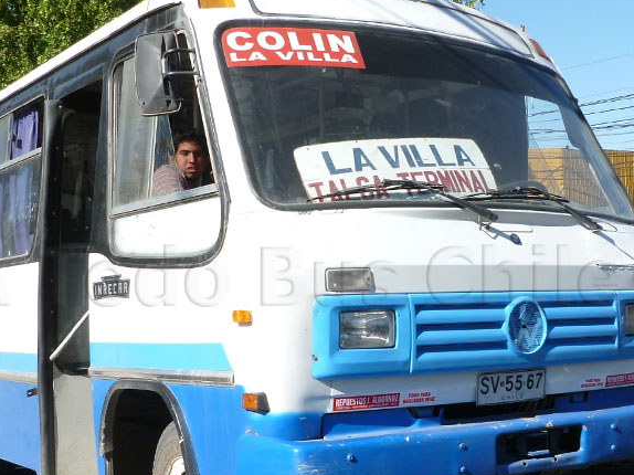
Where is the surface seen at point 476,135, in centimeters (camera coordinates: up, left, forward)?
(49, -76, 503)

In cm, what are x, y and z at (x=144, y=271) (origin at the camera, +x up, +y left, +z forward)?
(-16, 82, 493)

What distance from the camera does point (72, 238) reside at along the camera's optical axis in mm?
6241

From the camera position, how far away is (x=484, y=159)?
16.3ft

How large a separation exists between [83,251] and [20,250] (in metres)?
0.50

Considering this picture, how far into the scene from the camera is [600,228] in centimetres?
499

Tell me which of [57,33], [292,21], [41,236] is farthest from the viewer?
[57,33]

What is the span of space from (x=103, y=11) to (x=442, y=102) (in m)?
11.7

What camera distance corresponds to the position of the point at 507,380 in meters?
4.55

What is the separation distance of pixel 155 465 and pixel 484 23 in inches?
113

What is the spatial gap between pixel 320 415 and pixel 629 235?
1.98 m

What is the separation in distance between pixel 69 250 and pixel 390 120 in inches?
93.5

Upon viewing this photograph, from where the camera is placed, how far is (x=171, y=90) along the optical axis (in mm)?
4601

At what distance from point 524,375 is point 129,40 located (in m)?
2.56

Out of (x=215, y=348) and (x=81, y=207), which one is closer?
(x=215, y=348)

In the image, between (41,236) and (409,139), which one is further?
(41,236)

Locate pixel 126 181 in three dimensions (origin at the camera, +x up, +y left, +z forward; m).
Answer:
(0.28, 0.96, 5.26)

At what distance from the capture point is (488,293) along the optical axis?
449 centimetres

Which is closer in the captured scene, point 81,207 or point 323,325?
point 323,325

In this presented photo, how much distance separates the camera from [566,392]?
4749 mm

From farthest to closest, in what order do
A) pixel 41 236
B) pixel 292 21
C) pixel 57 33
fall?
pixel 57 33 > pixel 41 236 > pixel 292 21

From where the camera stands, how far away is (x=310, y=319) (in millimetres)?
4087

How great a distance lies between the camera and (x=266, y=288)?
412 cm
